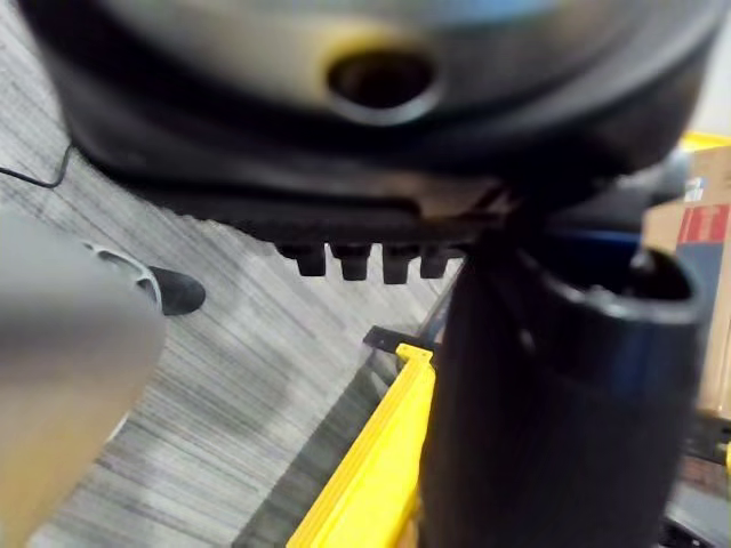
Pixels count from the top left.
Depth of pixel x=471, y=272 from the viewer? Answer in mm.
62 millimeters
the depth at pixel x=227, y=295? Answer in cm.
65.3 centimeters
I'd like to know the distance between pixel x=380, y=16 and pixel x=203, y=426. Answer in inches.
29.7 inches
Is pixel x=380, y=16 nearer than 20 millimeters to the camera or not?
no
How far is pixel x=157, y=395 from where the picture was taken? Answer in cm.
60.3 centimeters
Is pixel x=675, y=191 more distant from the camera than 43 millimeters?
yes
